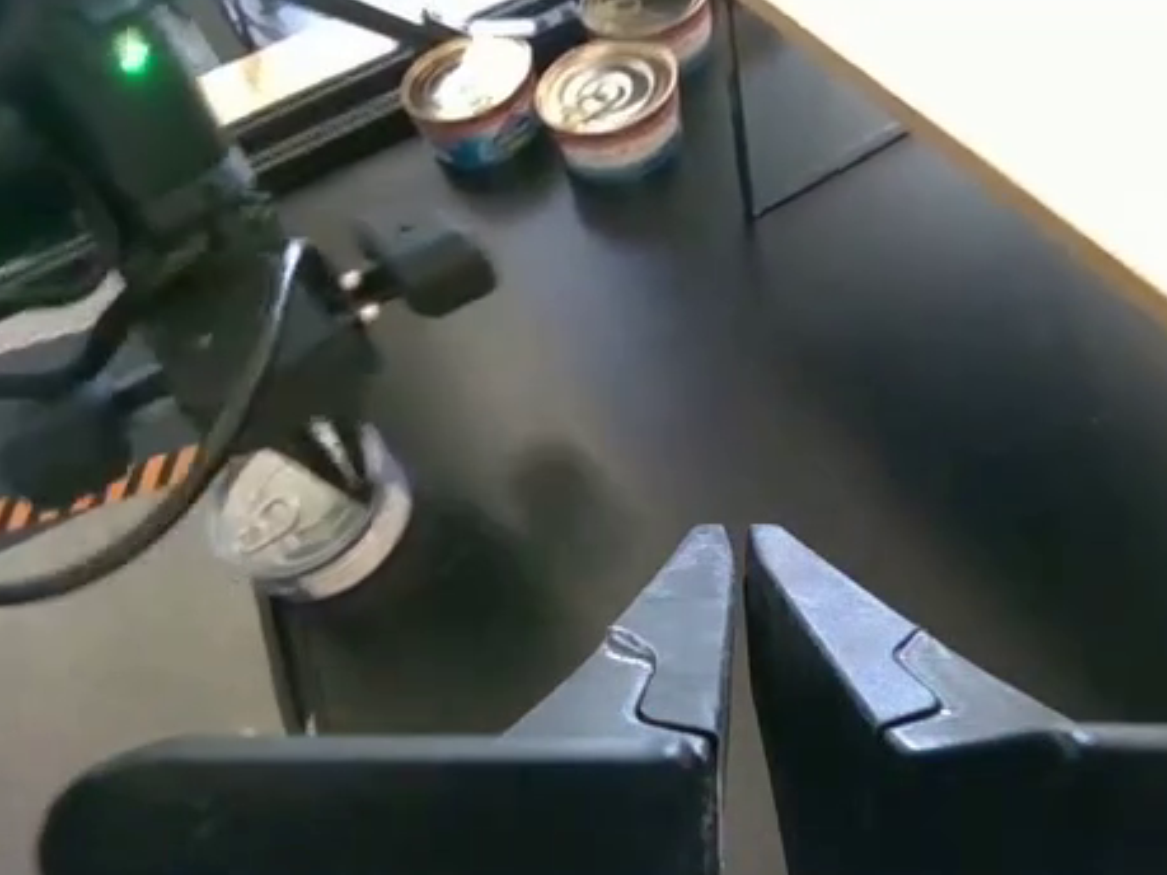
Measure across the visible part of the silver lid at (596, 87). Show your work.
Actual span ~ 8.2 cm
Edge pixels: (540, 87), (672, 87)
Span in pixels = 672 - 540 = 132 px
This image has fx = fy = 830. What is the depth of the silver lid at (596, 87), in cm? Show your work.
Depth = focal length * actual span / span in pixels = 830 * 8.2 / 132 = 51.6 cm
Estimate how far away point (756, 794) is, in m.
0.32
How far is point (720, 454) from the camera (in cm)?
40.3
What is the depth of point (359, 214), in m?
0.55
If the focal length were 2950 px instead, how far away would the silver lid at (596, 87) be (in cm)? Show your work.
Depth = focal length * actual span / span in pixels = 2950 * 8.2 / 132 = 183.3 cm
